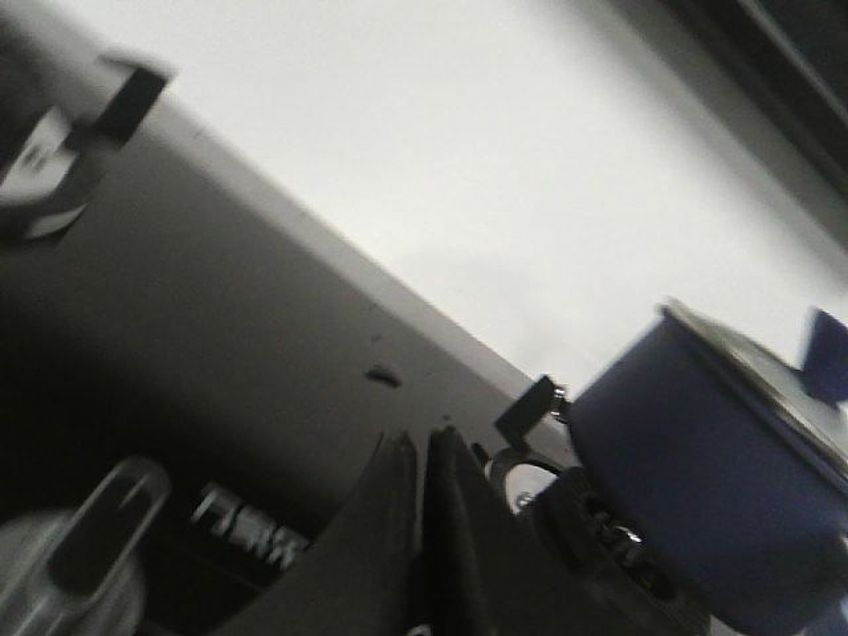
In the gripper frame, the vertical correction needed to align with the stove knob at x=78, y=557 is 65 millimetres down.
Only counting the approach direction, the pot at x=701, y=478 is forward of the fingertip plane by 142 millimetres.
Relative to the jaws, the side-to-side position of the pot at x=701, y=478 is 124 millimetres right.
From the hand's current position, the stove knob at x=78, y=557 is to the left.
